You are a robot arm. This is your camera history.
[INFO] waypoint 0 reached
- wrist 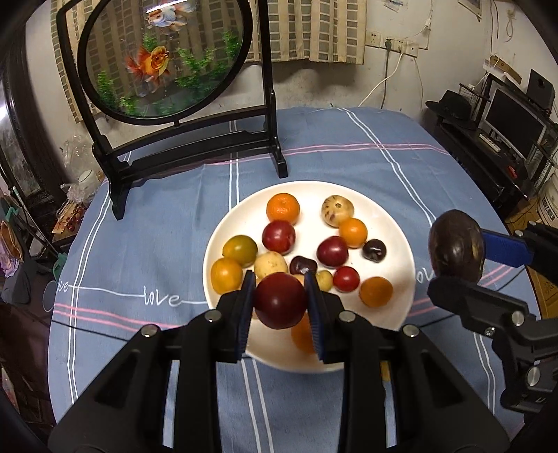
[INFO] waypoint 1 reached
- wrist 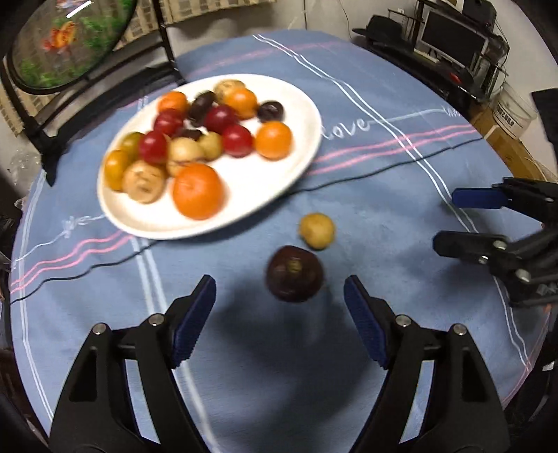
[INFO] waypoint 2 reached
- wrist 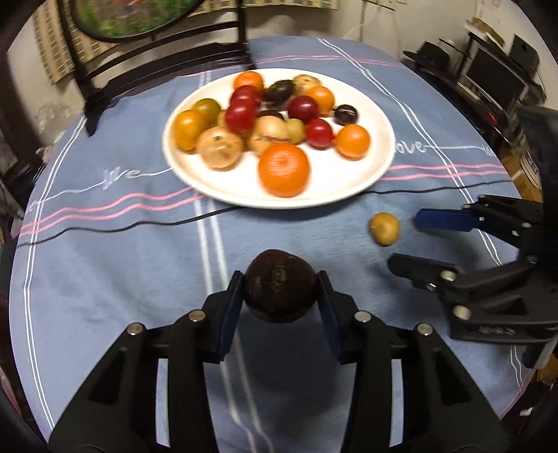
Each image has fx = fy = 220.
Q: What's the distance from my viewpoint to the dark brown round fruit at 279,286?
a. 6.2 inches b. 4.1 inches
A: b.
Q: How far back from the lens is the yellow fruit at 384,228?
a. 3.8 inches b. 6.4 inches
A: b.
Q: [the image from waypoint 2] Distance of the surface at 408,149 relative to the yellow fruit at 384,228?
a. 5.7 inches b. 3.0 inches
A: a.
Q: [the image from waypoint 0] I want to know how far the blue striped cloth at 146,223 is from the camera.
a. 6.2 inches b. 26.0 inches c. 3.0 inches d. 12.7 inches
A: d.
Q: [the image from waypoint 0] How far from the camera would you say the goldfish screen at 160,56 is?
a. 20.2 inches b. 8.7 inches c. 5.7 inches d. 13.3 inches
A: b.
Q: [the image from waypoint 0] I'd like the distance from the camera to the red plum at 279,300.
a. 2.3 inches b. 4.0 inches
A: b.
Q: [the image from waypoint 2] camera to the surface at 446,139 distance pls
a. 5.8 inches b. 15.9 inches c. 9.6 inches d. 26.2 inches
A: c.
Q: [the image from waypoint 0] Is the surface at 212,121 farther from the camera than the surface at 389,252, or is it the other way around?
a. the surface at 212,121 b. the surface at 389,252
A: a.
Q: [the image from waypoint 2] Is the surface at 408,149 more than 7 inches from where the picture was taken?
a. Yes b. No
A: a.
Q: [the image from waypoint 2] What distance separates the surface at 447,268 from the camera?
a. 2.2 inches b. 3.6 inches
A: b.
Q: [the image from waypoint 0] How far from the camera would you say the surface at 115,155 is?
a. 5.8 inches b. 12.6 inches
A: b.
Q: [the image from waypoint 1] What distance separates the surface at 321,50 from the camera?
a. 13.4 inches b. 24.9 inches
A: a.
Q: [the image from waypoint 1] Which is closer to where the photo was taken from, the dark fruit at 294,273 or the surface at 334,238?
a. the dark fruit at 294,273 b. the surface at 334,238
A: a.
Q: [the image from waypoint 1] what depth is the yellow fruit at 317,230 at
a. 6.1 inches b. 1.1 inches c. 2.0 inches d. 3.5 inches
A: a.
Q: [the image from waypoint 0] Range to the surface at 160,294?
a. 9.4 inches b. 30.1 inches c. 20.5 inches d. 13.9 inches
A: a.
